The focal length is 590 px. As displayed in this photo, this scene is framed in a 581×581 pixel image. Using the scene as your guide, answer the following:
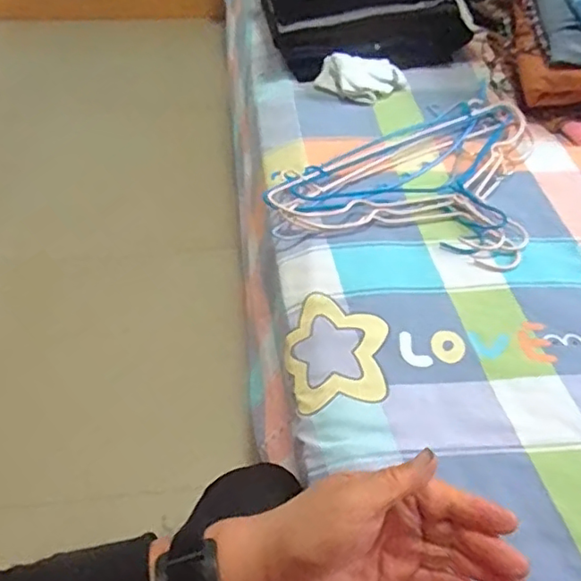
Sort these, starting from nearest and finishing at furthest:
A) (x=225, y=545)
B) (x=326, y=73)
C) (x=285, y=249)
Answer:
1. (x=225, y=545)
2. (x=285, y=249)
3. (x=326, y=73)

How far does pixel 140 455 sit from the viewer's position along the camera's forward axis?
1474 millimetres

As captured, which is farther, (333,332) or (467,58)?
(467,58)

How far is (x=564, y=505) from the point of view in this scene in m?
0.566

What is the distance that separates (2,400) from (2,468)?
6.07 inches

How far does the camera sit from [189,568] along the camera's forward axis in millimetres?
323

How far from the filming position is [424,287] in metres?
0.743

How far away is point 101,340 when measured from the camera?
147.1 centimetres

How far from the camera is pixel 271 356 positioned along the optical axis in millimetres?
866

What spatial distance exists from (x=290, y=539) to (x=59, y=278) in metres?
1.266

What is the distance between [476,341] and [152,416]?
101.2 cm

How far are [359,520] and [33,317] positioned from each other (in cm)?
128.3

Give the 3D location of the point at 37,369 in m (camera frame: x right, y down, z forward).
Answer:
(-0.603, 0.189, 1.421)

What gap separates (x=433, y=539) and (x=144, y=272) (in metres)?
1.251

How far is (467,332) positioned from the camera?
0.693 metres

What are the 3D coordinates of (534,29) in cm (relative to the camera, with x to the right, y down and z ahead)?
(41.1, -43.8, 100.0)

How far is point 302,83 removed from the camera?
1.012m

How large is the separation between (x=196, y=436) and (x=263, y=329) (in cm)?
69.8

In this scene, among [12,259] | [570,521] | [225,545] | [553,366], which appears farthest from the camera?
[12,259]

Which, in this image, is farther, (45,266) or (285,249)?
(45,266)

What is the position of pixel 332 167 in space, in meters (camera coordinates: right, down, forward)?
(0.059, -0.176, 0.850)

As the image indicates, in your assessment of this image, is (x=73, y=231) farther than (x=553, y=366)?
Yes

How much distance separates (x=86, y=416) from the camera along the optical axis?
4.741 ft
